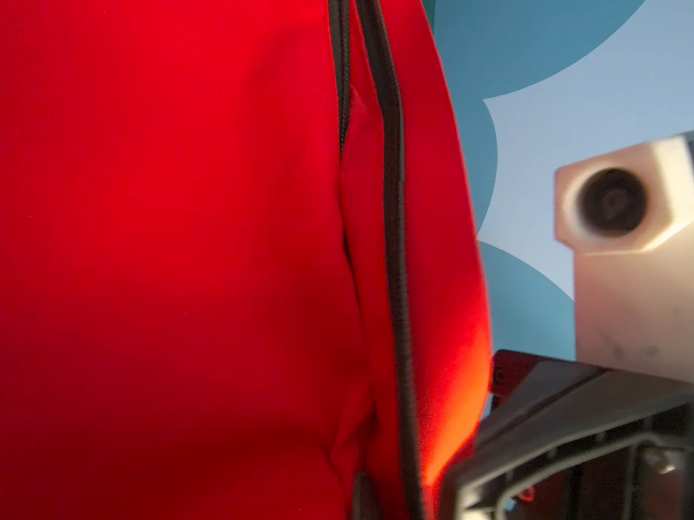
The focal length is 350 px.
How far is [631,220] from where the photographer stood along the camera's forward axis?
11.1cm

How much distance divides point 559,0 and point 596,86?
0.127m

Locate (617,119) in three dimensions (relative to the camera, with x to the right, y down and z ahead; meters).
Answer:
(0.377, -0.181, 0.507)

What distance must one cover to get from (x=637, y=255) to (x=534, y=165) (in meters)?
0.505

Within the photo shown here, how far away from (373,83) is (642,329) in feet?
0.392

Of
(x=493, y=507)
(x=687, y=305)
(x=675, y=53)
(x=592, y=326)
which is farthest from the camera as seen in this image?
(x=675, y=53)

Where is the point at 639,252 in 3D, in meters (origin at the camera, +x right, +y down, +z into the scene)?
(0.091, -0.002, 0.110)

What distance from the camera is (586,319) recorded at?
0.440 ft

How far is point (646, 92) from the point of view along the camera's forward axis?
49.1cm

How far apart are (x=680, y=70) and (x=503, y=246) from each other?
290 mm

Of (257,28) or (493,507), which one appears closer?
(493,507)

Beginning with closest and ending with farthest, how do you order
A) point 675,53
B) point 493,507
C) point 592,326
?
point 493,507 → point 592,326 → point 675,53

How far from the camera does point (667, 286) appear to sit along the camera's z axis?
0.366 feet

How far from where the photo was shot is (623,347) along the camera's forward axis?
0.414 ft

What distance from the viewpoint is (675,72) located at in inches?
18.74

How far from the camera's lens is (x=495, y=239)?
59.5cm

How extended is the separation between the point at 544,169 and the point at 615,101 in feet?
0.370

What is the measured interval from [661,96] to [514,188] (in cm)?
19.7

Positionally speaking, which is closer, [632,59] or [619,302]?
[619,302]

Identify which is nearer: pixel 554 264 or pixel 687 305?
pixel 687 305

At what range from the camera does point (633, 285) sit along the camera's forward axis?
119mm

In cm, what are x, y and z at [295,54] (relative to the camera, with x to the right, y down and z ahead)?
(-1.6, -5.8, 11.2)

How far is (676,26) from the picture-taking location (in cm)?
47.4
